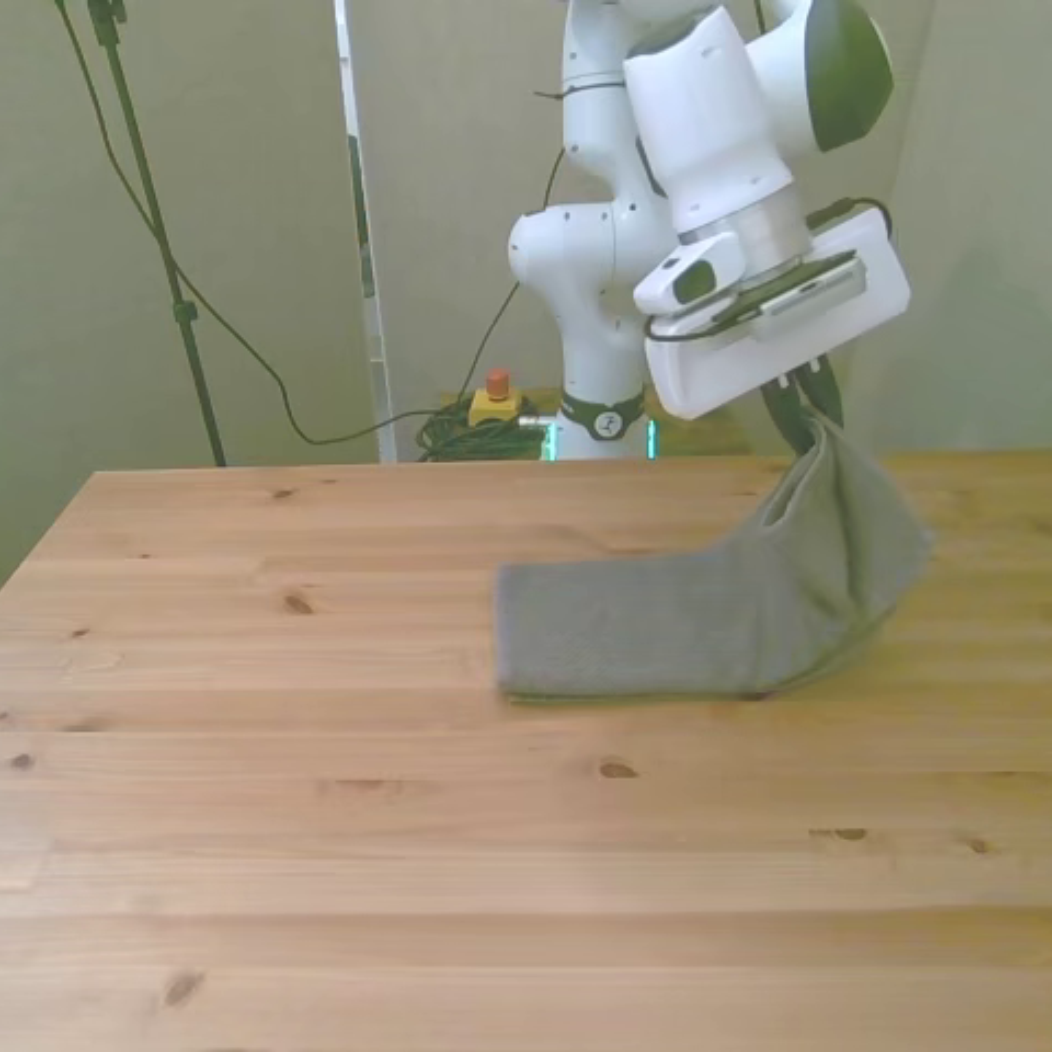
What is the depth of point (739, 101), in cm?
56.6
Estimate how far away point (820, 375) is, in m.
0.659
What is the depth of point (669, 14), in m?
0.778
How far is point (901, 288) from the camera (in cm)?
64.2
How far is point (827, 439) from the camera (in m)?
0.674
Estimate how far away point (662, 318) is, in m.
0.616
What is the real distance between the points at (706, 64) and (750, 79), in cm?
3.4
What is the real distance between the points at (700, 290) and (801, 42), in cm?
19.4
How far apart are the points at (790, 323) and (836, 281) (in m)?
0.045
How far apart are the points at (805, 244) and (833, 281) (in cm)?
4.9
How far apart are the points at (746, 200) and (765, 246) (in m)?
0.034
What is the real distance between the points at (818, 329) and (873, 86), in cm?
17.0
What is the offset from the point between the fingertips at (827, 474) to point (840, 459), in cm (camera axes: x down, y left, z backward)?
-1.1, -0.5, 1.4
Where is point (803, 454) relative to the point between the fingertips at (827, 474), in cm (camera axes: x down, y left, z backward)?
-1.5, 2.2, 0.7
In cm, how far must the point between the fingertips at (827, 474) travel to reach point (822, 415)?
5.3
